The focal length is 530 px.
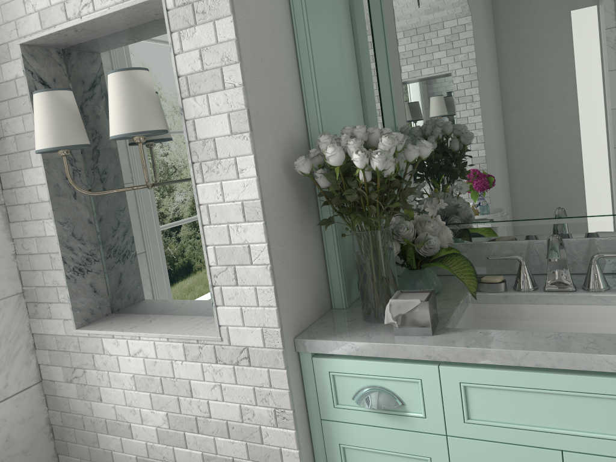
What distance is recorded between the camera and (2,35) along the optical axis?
78.0 inches

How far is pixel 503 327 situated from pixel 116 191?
4.79 ft

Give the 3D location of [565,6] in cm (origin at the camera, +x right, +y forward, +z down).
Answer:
(89, 184, -69)

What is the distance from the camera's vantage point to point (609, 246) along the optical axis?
1.89 m

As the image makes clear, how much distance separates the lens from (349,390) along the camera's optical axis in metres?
1.65

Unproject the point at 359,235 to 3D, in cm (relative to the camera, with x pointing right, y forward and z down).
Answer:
(16, 171, 9)

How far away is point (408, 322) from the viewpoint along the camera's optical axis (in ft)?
5.19

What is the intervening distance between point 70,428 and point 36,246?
2.52 ft

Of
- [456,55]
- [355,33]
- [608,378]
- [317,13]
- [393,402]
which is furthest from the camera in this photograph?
[355,33]

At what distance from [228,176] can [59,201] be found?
828 millimetres

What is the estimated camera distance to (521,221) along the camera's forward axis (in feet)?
6.58

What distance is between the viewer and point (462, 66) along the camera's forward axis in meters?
2.02

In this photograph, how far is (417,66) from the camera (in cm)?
210

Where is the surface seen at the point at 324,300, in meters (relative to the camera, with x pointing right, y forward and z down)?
(0.06, 1.91, 0.33)

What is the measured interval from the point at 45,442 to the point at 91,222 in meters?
0.95

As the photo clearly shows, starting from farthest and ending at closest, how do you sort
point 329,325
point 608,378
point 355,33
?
point 355,33
point 329,325
point 608,378

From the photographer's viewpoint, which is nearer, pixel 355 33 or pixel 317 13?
pixel 317 13

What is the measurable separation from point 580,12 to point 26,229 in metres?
2.19

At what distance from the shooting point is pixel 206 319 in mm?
1963

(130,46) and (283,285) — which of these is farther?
(130,46)

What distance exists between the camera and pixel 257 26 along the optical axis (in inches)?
64.6

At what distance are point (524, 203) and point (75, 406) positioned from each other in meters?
1.94
